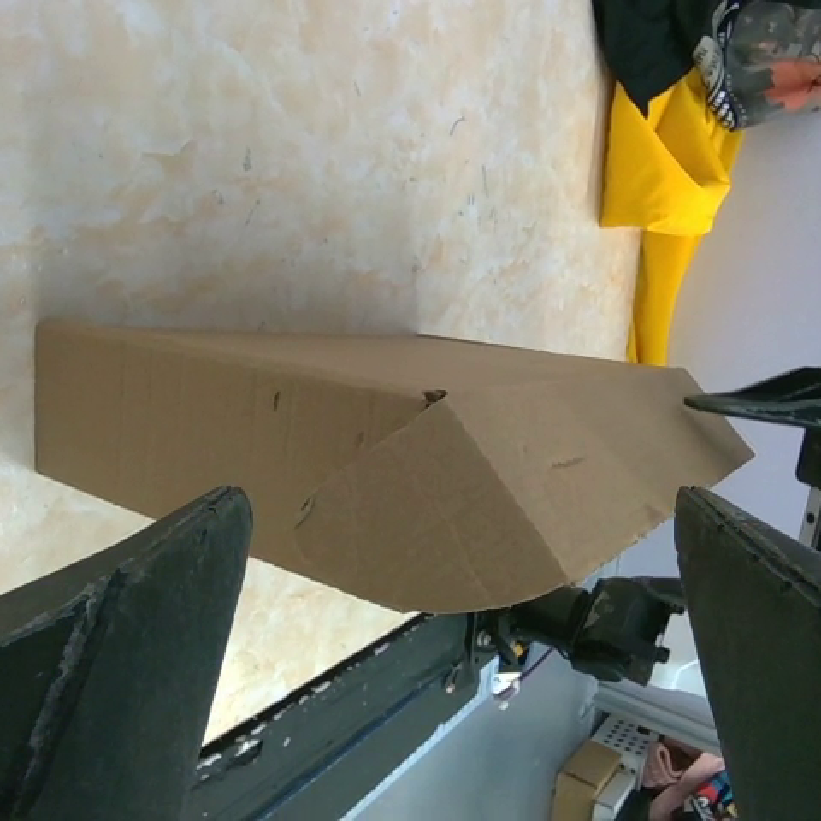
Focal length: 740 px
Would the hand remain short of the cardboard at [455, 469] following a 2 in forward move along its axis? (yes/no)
no

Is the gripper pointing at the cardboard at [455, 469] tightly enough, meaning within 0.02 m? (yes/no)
no

